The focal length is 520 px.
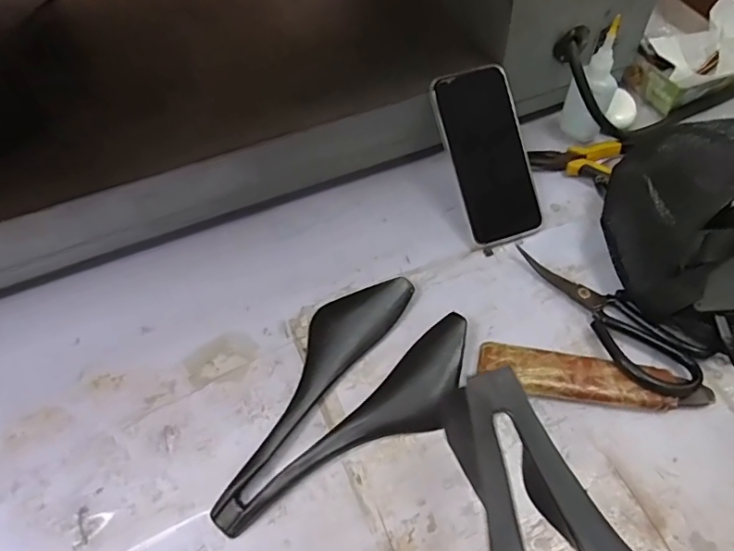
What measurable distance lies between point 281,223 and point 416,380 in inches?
8.80

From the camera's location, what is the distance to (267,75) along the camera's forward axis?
0.538m

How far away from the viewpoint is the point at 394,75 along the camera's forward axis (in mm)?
525

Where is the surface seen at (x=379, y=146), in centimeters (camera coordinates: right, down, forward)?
(1.4, -12.6, 51.3)

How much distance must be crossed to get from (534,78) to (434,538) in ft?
1.434

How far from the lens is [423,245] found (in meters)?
0.502

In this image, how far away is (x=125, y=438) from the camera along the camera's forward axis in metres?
0.431

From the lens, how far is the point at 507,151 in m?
0.490

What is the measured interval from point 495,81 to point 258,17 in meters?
0.273

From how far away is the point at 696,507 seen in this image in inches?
13.99

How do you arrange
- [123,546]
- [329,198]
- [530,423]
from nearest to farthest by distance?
[530,423] < [123,546] < [329,198]

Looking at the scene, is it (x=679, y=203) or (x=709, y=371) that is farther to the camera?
(x=679, y=203)

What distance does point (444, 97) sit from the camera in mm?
479

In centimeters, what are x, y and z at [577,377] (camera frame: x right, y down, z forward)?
(17.0, 8.2, 39.9)

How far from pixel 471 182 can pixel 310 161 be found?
6.17 inches

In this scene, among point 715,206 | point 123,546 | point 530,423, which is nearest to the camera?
point 530,423

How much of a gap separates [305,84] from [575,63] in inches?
10.66

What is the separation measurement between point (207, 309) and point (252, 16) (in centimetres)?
32.5

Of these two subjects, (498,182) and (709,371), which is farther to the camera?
(498,182)

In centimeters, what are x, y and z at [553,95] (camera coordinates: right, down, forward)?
(20.6, -19.7, 55.0)

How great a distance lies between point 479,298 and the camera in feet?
1.538

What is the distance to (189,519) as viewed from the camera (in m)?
0.394

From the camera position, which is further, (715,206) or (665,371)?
(715,206)
